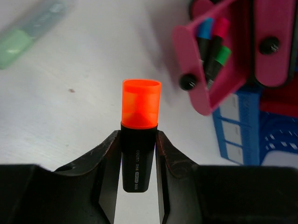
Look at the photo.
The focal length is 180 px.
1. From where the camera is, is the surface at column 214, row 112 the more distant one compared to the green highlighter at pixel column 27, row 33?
Yes
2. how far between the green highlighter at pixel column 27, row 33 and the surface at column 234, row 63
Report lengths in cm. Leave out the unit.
36
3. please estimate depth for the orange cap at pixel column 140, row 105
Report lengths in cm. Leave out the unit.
12
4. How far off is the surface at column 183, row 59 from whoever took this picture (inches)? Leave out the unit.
12
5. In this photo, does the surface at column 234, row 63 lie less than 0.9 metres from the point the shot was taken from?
Yes
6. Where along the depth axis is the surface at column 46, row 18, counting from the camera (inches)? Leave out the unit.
9
